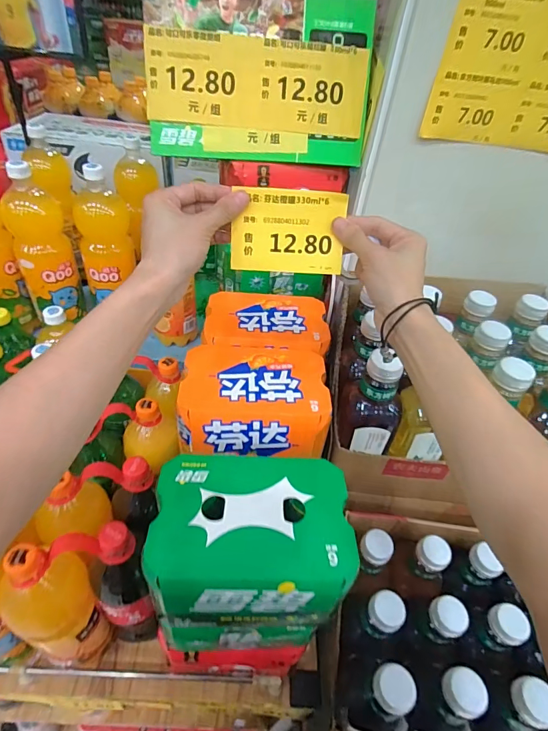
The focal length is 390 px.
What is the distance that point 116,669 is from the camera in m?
0.554

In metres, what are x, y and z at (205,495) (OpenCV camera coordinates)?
(-0.066, 0.124, 0.373)

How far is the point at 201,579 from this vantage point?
32.8cm

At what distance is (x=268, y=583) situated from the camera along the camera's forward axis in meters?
0.336

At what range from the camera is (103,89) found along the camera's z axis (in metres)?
1.023

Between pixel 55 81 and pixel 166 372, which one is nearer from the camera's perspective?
pixel 166 372

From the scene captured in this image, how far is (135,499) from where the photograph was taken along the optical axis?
1.635 feet

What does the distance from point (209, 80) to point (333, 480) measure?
0.536 metres

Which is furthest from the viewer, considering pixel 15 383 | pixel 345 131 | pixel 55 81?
pixel 55 81

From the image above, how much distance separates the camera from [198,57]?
51.6cm

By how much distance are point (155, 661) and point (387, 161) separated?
781mm

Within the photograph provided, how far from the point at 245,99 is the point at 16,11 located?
1.727 ft

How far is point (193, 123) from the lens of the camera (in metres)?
0.539

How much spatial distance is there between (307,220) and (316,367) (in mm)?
213

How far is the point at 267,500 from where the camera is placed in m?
0.376

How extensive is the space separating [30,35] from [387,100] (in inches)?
27.07

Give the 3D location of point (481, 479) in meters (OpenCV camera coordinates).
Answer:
(0.146, 0.081, 0.276)

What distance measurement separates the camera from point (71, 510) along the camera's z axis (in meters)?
0.470

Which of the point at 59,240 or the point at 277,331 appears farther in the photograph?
the point at 59,240

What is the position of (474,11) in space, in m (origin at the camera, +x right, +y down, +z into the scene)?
(0.220, -0.390, 0.430)

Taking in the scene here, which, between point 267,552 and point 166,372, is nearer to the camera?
point 267,552

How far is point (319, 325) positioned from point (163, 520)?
36.2 cm

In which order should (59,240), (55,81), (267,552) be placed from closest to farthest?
(267,552)
(59,240)
(55,81)
